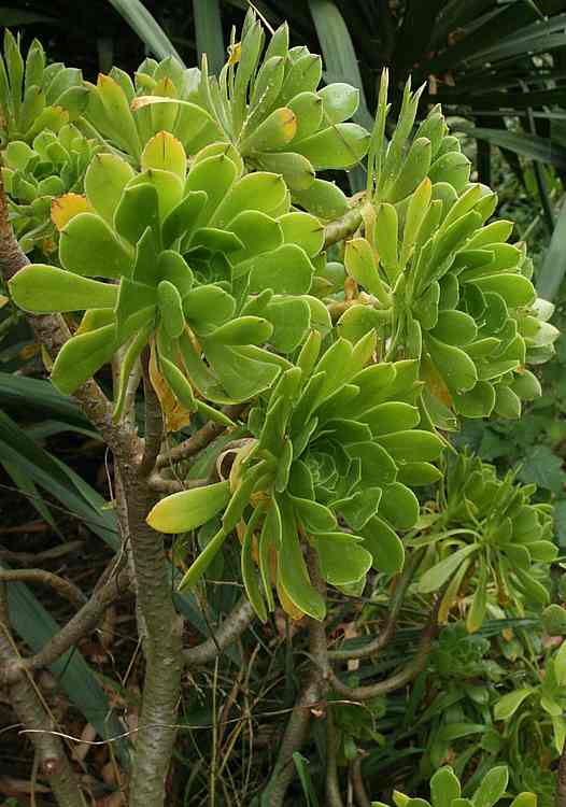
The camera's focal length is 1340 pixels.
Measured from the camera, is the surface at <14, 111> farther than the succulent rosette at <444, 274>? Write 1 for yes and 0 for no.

1

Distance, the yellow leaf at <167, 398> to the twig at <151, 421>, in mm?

About 37mm

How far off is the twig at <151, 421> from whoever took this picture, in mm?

About 867mm

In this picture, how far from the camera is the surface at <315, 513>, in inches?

About 32in

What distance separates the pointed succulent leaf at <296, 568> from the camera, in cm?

About 87cm

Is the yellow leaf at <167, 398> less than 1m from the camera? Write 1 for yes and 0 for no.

1

